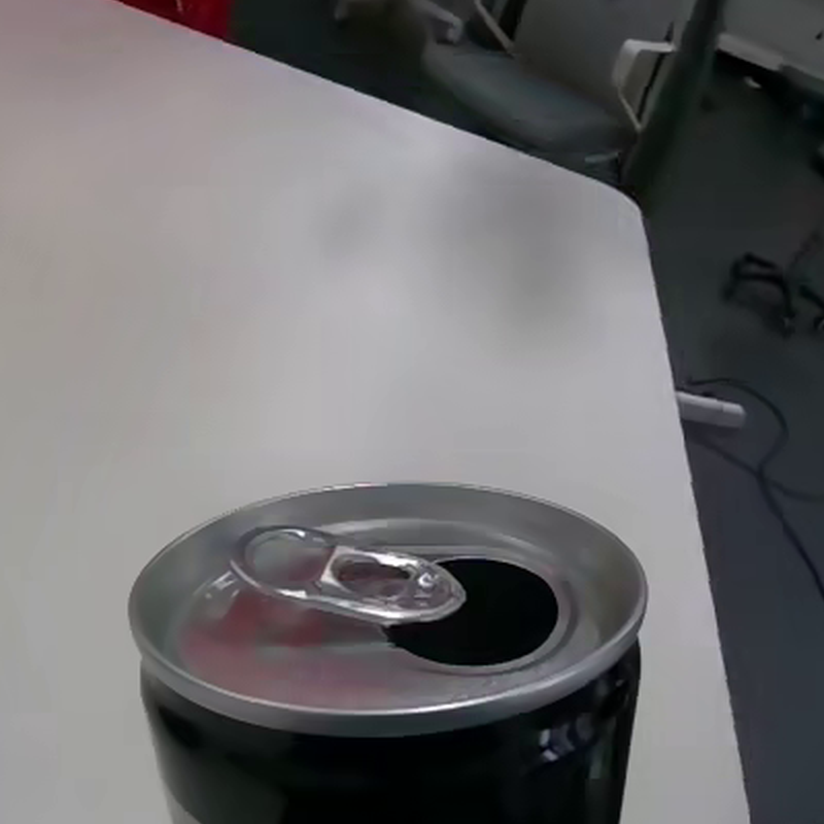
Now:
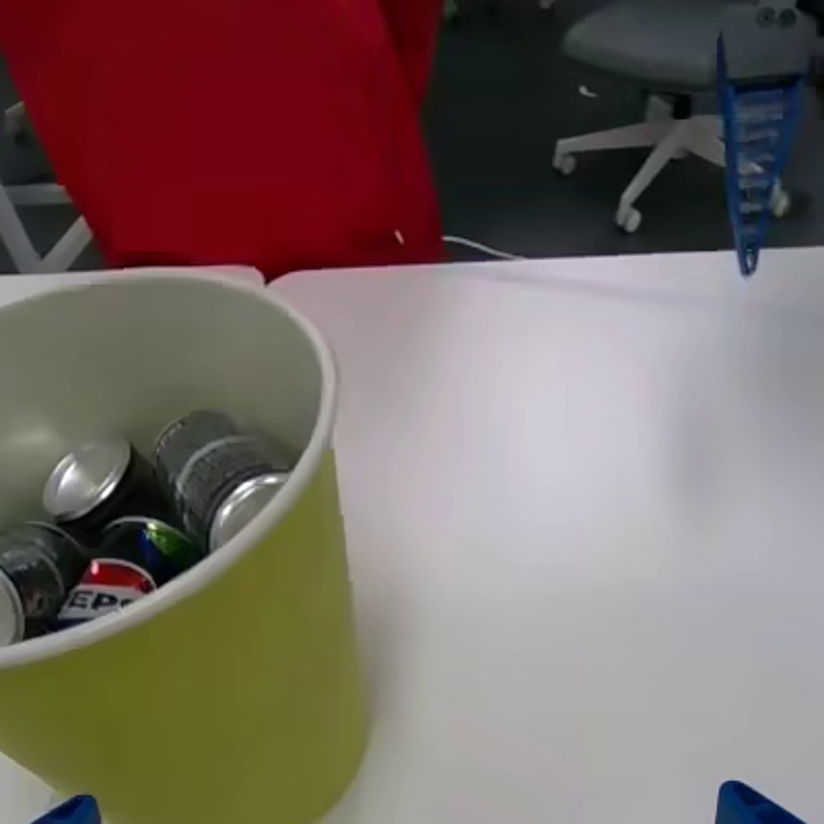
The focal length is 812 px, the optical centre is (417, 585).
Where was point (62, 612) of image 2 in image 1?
out of view
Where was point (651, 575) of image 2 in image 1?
[250, 281]
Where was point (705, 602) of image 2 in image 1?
[293, 316]
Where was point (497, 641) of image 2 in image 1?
[43, 266]
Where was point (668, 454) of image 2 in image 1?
[322, 215]
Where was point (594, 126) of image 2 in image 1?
hidden
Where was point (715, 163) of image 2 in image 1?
hidden
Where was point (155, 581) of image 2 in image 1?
out of view
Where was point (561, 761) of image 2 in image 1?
[52, 370]
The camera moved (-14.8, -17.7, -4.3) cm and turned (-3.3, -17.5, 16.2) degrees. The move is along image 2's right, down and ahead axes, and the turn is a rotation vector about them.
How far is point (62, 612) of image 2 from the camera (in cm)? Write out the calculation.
Same point in image 1: out of view, so can't triangulate
Depth ≈ 32.4 cm
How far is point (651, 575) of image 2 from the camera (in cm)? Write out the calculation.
Same point in image 1: (250, 281)
Lens distortion: small
Without the rotation = (250, 281) rotated by (3.3, 17.5, -16.2) degrees = (412, 261)
Shift in y = 261 - 575 = -314 px
Pixels from centre = 261 - 585 = -324 px
Depth = (focal length · move down - pixels from centre · move ahead) / shift = (812 · (-17.7) - (-324) · (-4.3)) / (-314) = (-14372.4 - 1393.2) / (-314) = -15765.6 / (-314) = 50.2 cm
